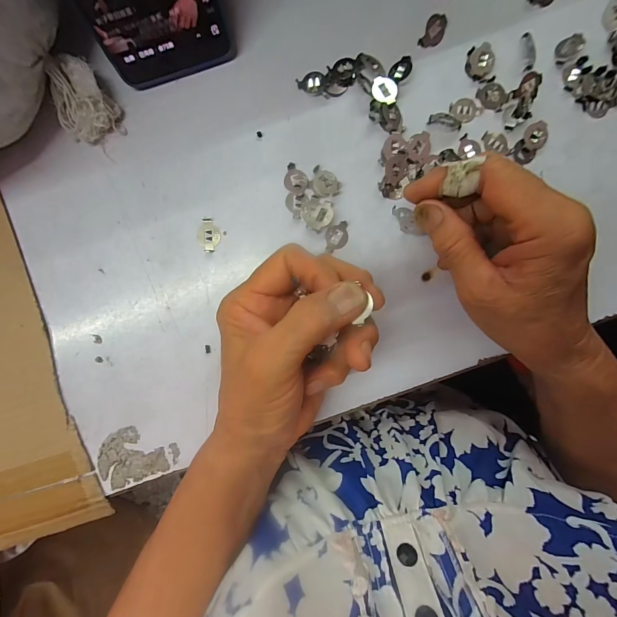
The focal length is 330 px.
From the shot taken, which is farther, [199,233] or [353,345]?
[199,233]

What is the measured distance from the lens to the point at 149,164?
0.227 m

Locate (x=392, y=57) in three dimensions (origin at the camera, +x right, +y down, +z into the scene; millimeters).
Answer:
(57, -171, 222)

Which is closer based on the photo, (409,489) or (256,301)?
(256,301)

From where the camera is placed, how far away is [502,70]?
223mm

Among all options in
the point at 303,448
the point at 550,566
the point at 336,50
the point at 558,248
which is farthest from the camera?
the point at 303,448

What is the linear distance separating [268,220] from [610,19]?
0.883 ft

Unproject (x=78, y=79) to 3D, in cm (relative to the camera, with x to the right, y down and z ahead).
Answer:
(-14.4, -14.3, 20.4)

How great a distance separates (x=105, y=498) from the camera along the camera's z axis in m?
0.237

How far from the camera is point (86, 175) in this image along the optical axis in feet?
0.738

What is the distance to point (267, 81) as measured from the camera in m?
0.222

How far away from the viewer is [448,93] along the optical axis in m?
0.226

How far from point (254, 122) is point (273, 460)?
0.223m

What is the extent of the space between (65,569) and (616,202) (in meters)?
1.042

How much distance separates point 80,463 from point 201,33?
0.299m

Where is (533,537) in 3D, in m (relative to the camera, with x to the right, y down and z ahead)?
(0.129, 0.131, 0.187)

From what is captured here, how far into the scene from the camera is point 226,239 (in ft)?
0.757

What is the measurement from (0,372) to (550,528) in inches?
16.20

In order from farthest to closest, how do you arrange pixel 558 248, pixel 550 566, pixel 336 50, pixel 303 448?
1. pixel 303 448
2. pixel 336 50
3. pixel 550 566
4. pixel 558 248

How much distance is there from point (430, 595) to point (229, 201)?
262 millimetres

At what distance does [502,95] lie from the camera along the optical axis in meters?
0.225

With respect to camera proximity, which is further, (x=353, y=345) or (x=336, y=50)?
(x=336, y=50)

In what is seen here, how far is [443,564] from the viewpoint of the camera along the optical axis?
18.3cm
